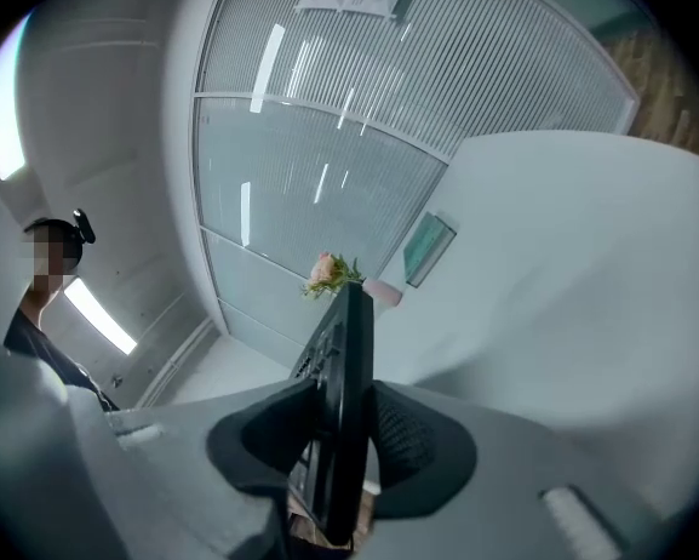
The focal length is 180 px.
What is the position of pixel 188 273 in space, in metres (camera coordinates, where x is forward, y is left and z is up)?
(2.074, 2.273, 0.118)

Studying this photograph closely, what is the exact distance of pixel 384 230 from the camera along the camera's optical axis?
1029 mm

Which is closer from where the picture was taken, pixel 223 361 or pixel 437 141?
pixel 437 141

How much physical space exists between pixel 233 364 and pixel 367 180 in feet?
11.453

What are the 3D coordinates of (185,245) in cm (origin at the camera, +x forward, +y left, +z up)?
(169.2, 190.8, 42.8)

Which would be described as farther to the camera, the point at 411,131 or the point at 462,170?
the point at 411,131

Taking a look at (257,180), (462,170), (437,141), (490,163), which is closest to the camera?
(490,163)

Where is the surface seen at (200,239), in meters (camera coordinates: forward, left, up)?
(1.520, 1.500, 0.428)

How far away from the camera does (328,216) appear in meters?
1.074

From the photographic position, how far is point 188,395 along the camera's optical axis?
214.9 cm

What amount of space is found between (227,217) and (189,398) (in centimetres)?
317.1

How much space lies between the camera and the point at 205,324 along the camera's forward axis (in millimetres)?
2651

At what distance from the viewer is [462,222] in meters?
0.388

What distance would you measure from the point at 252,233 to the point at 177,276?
225.6 centimetres

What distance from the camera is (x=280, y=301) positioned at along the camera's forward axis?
1.758 metres

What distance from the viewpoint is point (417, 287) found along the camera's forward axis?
18.90 inches

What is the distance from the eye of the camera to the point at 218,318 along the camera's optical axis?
101.55 inches

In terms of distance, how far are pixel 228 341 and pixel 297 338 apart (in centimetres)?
187.2

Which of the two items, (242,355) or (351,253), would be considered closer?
(351,253)

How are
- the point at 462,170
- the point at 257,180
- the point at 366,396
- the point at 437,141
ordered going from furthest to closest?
1. the point at 257,180
2. the point at 437,141
3. the point at 462,170
4. the point at 366,396

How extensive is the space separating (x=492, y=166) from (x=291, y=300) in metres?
1.685

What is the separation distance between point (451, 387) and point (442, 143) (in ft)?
3.113

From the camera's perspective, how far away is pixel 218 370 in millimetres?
2592
